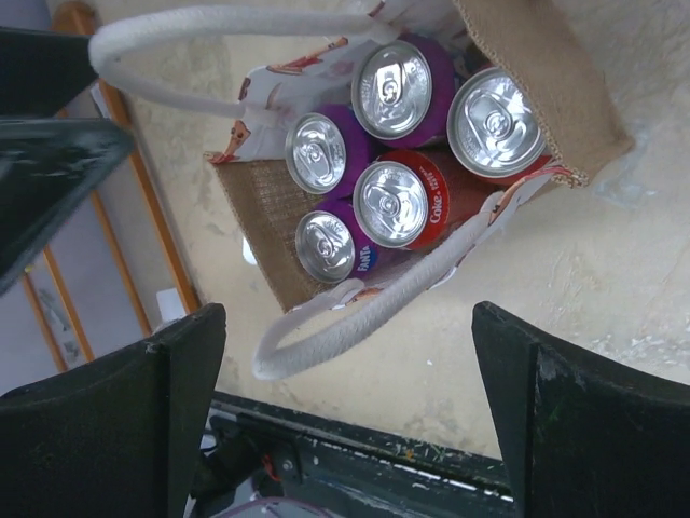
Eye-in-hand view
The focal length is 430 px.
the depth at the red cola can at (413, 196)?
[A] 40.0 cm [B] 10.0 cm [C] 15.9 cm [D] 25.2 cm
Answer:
[D]
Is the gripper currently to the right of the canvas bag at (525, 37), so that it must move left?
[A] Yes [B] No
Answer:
[B]
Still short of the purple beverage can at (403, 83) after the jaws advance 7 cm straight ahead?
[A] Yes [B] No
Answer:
[A]
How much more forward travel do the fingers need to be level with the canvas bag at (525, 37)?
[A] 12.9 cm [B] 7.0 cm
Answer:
[A]
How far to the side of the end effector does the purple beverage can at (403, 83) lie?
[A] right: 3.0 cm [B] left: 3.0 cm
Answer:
[A]
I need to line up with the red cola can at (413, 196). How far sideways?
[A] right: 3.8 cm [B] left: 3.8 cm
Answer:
[A]
